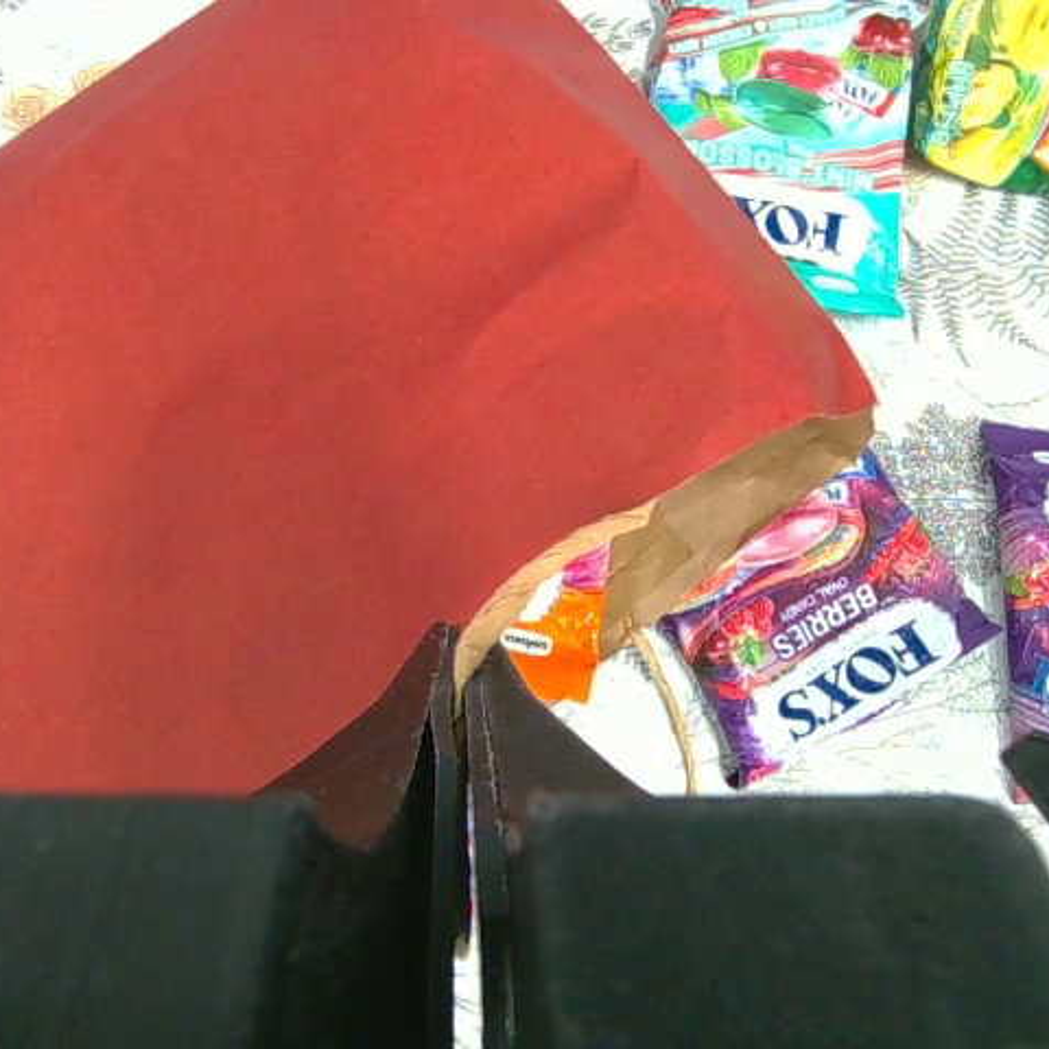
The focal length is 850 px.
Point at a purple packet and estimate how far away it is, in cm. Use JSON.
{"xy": [835, 610], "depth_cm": 36.5}
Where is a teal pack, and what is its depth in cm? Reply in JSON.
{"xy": [787, 92], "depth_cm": 40.9}
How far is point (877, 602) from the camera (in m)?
0.367
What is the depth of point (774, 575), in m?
0.362
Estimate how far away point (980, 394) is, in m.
0.412
